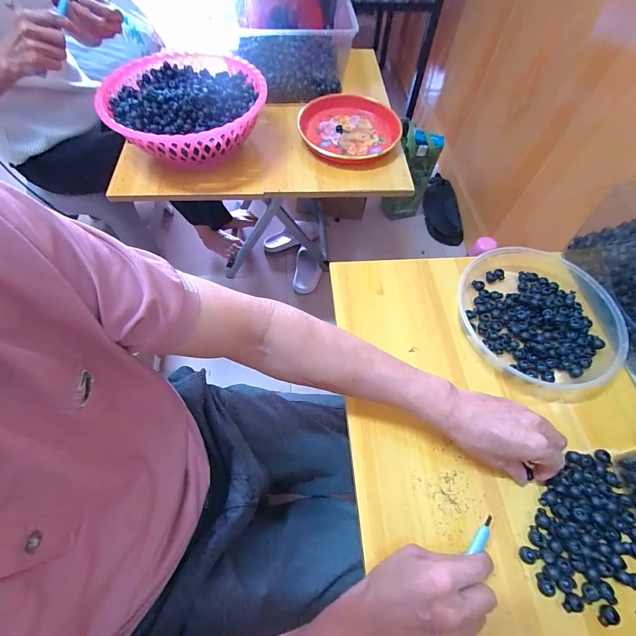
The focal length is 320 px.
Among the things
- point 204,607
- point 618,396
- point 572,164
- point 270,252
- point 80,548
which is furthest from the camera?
point 270,252

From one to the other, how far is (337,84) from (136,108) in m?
0.455

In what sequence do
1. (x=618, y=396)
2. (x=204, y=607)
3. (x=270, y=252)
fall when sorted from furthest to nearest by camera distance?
(x=270, y=252)
(x=618, y=396)
(x=204, y=607)

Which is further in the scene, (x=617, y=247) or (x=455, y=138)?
(x=455, y=138)

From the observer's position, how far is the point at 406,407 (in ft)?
1.138

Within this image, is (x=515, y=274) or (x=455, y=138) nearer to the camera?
(x=515, y=274)

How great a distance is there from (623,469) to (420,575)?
0.966 feet

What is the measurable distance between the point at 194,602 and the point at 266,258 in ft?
3.223

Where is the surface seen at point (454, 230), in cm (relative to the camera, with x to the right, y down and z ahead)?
(53.5, -34.3, 125.8)

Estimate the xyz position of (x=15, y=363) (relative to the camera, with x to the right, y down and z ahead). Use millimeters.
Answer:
(-174, 26, 184)

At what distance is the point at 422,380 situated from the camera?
1.159 feet

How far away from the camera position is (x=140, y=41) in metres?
1.222

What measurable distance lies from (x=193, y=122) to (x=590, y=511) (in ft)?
2.671

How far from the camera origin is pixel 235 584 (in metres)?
0.368

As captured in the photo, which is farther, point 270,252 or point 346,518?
point 270,252

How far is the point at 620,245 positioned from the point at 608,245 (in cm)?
1.4

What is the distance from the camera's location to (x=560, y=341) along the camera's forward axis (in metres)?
0.467

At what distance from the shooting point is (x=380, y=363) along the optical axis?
0.349 metres

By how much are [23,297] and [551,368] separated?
0.567m

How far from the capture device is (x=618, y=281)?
46.0 cm

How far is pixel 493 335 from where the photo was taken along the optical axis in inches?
18.53

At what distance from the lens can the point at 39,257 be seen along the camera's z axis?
0.183m

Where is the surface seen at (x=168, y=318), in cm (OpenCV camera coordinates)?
(-11.5, 0.0, 24.7)
